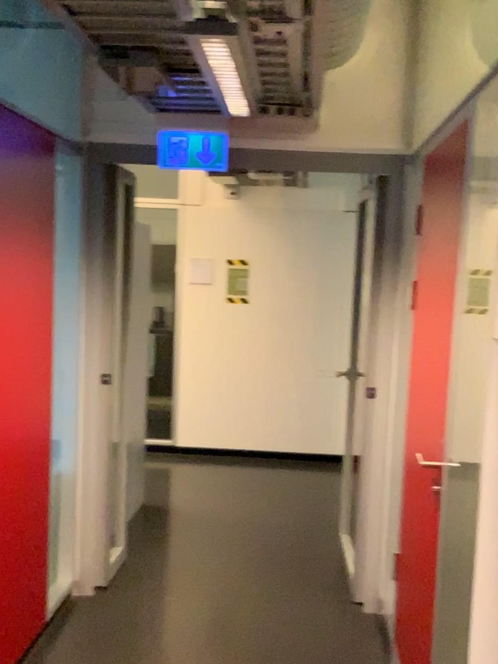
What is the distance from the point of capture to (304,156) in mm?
4098

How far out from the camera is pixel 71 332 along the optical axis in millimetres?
3822

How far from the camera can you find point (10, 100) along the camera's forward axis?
12.1ft

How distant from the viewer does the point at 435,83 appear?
4000mm

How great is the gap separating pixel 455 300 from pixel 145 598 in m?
2.43

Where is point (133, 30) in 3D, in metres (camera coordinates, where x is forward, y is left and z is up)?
(2.65, 0.35, 0.90)

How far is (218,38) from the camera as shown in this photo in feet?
8.78

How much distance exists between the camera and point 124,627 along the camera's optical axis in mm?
3865

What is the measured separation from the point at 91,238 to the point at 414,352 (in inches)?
61.9

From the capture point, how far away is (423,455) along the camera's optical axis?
128 inches

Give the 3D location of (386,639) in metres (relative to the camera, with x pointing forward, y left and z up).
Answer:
(3.39, -0.54, -1.21)

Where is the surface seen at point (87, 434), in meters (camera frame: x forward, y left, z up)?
(4.10, 0.76, -0.48)

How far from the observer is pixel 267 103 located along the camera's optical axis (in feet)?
11.3

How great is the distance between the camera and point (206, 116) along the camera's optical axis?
3848 millimetres

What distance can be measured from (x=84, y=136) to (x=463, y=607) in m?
2.72

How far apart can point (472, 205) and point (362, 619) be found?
2.27 metres
